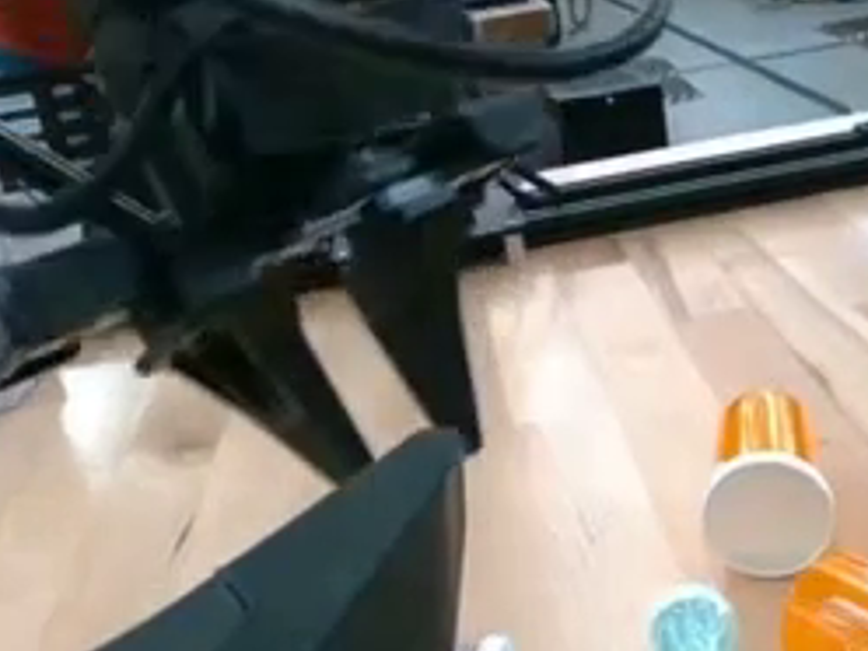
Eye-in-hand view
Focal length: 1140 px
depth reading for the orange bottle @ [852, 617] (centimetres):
32.2
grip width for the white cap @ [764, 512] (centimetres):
4.3
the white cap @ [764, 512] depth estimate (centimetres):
39.2
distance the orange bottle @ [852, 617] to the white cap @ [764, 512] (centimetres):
7.2
